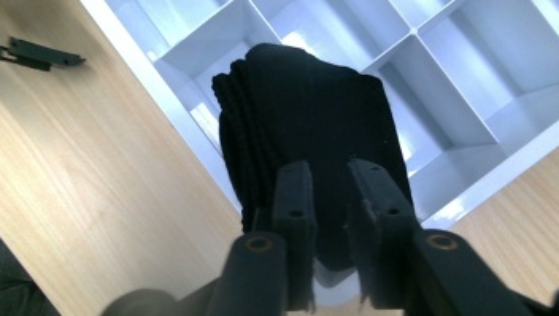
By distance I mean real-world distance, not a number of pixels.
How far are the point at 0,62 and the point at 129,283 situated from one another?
182 millimetres

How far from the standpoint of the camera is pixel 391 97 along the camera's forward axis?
23.1 centimetres

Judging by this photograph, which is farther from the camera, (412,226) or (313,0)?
(313,0)

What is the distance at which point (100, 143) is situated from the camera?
0.25m

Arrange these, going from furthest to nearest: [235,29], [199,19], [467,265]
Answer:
[199,19] > [235,29] > [467,265]

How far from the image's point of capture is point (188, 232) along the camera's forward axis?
0.25 m

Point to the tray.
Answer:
(472, 97)

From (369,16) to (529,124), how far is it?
0.365ft

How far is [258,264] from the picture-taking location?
0.06m

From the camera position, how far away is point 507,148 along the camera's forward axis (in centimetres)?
16.2

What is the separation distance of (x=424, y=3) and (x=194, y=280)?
0.25 meters

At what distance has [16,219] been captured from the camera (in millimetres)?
256

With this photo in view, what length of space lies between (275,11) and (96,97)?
0.14m

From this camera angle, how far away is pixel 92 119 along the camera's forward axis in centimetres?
25.2

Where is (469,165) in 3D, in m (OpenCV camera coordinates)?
(0.100, 0.004, 0.176)

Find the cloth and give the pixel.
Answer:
[304, 107]

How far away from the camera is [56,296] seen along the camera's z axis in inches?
9.97

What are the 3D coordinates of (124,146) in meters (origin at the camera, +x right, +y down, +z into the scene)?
(-0.109, -0.008, 0.250)

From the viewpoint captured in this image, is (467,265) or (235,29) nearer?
(467,265)
